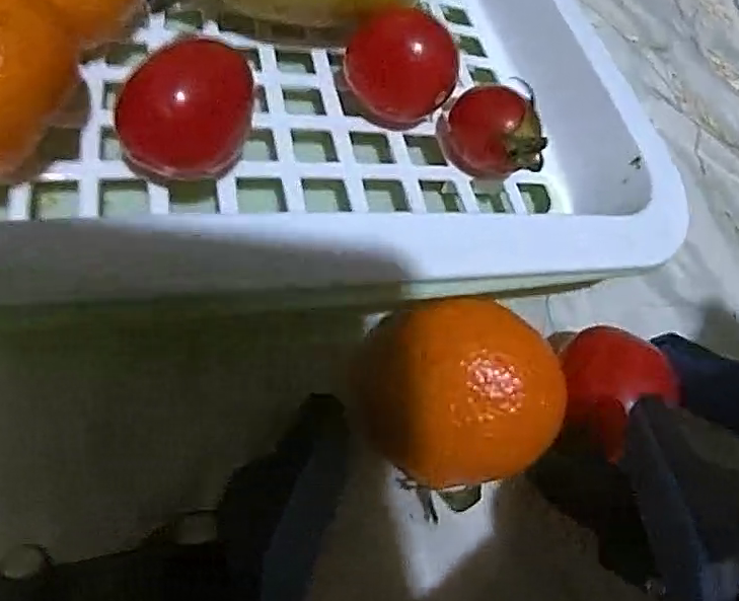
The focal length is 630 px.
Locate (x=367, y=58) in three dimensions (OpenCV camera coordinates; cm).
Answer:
(-0.2, -5.9, 14.6)

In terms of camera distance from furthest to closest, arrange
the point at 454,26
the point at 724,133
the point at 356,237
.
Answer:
1. the point at 724,133
2. the point at 454,26
3. the point at 356,237

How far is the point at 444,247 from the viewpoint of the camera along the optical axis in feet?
0.378

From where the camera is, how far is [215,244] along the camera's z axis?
0.324 feet

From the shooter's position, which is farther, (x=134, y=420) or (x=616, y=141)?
(x=616, y=141)

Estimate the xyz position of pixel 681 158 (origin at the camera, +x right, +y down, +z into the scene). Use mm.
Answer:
(121, -55, 217)

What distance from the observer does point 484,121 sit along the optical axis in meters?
0.147

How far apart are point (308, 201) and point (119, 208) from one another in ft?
0.146

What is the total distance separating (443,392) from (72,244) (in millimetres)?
69

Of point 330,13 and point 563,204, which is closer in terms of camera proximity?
point 330,13

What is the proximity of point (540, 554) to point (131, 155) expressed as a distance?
0.121 meters

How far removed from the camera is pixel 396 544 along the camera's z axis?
0.121 metres

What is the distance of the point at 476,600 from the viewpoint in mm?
120

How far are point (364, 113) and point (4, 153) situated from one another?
0.095 meters

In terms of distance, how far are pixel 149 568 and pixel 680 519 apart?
0.245ft

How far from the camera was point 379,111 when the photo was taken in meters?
0.154

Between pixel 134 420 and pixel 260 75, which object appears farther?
pixel 260 75

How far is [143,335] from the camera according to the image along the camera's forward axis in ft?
0.401

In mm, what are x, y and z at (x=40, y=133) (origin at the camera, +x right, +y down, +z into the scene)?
(-65, -30, 106)

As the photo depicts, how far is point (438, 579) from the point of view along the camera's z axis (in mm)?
120

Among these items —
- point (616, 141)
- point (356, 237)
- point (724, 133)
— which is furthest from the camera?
point (724, 133)

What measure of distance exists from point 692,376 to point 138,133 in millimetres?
139

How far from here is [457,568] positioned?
122 mm
